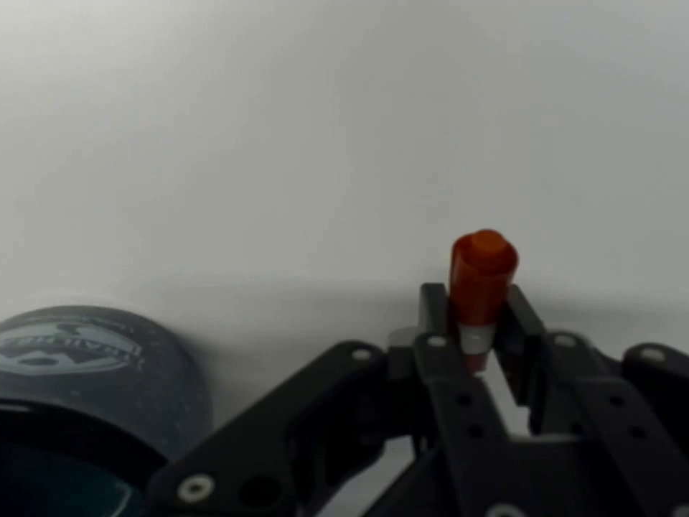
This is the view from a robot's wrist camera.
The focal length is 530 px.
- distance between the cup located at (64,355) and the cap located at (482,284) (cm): 11.4
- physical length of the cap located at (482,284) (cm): 2.8
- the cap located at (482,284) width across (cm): 1.7
